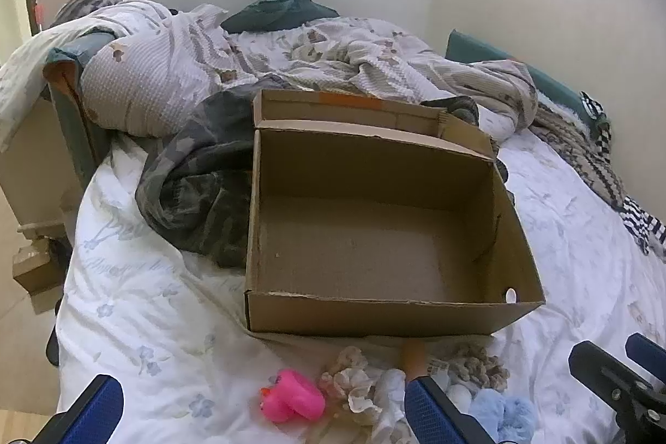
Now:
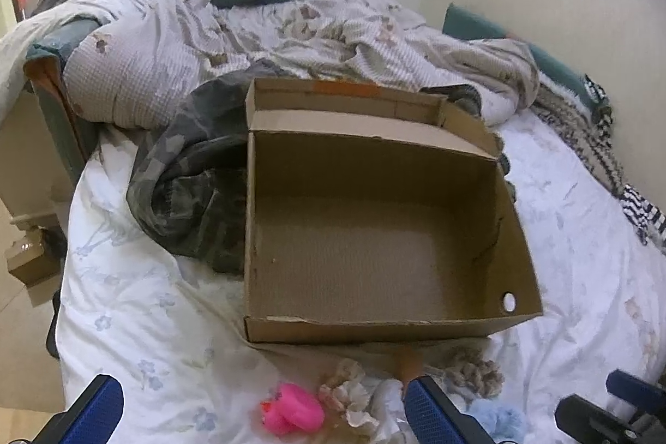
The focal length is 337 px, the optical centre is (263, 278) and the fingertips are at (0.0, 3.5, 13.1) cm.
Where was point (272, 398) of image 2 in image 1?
[272, 384]
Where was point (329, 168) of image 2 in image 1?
[332, 168]
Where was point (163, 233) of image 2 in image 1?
[170, 227]
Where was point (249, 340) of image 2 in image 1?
[251, 328]
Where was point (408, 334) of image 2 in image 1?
[410, 326]
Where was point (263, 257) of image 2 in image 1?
[267, 252]
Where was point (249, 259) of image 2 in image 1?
[253, 238]
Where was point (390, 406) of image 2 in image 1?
[393, 395]
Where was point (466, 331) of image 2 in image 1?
[470, 327]
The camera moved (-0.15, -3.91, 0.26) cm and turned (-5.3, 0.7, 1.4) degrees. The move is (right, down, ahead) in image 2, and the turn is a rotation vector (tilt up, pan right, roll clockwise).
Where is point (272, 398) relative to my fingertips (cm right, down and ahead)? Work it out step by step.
Same point in image 1: (272, 384)
Lens distortion: small
Without the rotation = (272, 384) rotated by (5.3, -0.7, -1.4) degrees = (270, 350)
Parallax in y = 350 - 398 = -48 px
Pixels from centre = 350 - 278 = 72 px
Depth = (focal length × move down - pixels from centre × move ahead) / parallax = (337 × (-3.91) - 72 × 0.26) / (-48) = (-1317.67 - 18.72) / (-48) = -1336.39 / (-48) = 27.8 cm
Right of the camera ≈ 0.7 cm
Down from the camera ≈ 10.4 cm
Offset = (right, down, depth) - fingertips = (0.7, 10.4, 27.8) - (0.0, 3.5, 13.1) = (0.7, 6.9, 14.7) cm
Between the fingers? no
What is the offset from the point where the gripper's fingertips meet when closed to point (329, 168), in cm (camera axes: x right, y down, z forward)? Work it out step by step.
Same point in image 1: (332, 168)
Lens distortion: small
Without the rotation = (332, 168) rotated by (5.3, -0.7, -1.4) degrees = (327, 131)
Parallax in y = 131 - 168 = -37 px
Pixels from centre = 131 - 278 = -147 px
Depth = (focal length × move down - pixels from centre × move ahead) / parallax = (337 × (-3.91) - (-147) × 0.26) / (-37) = (-1317.67 - (-38.22)) / (-37) = -1279.45 / (-37) = 34.6 cm
Right of the camera ≈ 7.1 cm
Down from the camera ≈ -11.8 cm
Offset = (right, down, depth) - fingertips = (7.1, -11.8, 34.6) - (0.0, 3.5, 13.1) = (7.1, -15.3, 21.5) cm
Between the fingers? no
